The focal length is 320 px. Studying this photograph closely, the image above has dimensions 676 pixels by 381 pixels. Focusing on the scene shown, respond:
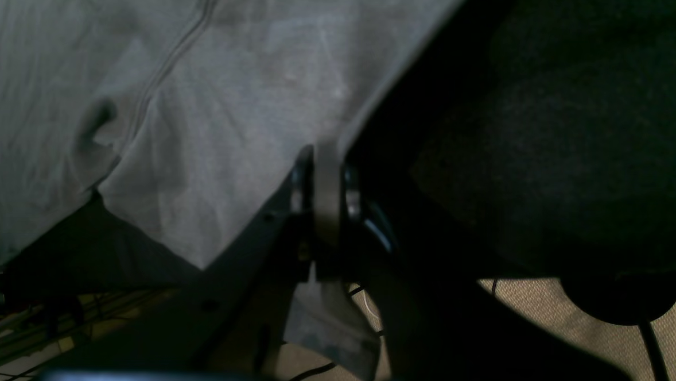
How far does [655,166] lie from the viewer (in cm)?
9.4

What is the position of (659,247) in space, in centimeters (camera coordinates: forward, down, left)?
(9.7, 1.8, -9.9)

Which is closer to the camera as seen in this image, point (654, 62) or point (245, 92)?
point (654, 62)

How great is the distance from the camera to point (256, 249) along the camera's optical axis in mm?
73

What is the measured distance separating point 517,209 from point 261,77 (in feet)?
0.380

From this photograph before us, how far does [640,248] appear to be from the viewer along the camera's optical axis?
99mm

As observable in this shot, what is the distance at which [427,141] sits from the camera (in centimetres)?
11.4

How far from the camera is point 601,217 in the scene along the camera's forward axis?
103 millimetres

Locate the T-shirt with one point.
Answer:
(208, 101)

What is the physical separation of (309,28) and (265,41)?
0.023m

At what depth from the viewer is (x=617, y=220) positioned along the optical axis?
3.98 inches

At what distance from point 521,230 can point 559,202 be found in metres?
0.015

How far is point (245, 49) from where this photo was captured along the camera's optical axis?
0.141 m

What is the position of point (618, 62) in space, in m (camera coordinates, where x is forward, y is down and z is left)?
(0.094, -0.038, -0.084)

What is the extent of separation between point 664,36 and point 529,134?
41 millimetres

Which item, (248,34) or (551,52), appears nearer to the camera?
(551,52)

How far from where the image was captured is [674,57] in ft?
0.288
